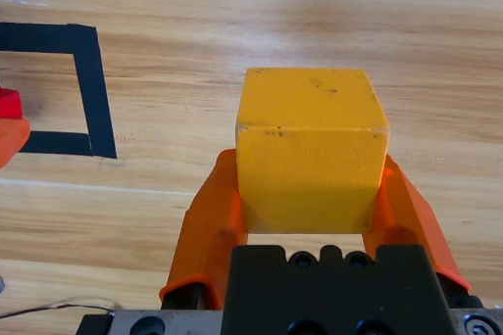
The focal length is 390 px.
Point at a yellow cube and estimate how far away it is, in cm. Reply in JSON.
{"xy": [312, 124], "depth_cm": 10.7}
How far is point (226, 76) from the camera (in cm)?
26.8
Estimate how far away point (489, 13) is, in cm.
23.9
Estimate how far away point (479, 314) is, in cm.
7.7
